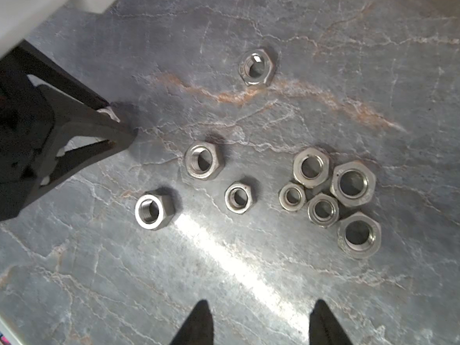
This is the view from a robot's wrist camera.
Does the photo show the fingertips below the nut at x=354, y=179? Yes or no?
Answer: yes
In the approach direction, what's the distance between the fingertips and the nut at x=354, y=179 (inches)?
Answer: 3 inches
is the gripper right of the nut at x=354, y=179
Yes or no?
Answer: no
